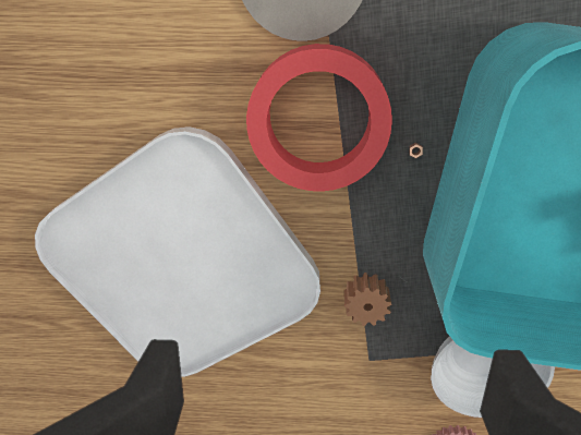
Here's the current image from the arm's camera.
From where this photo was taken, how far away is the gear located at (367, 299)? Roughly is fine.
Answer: 449 mm
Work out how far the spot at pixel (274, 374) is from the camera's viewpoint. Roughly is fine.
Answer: 525 mm
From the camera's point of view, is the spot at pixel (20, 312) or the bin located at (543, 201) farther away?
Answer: the spot at pixel (20, 312)
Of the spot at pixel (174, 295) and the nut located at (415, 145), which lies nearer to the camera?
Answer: the nut located at (415, 145)
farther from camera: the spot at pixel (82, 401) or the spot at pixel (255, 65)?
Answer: the spot at pixel (82, 401)
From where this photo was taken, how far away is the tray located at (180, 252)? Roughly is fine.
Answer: 466 mm
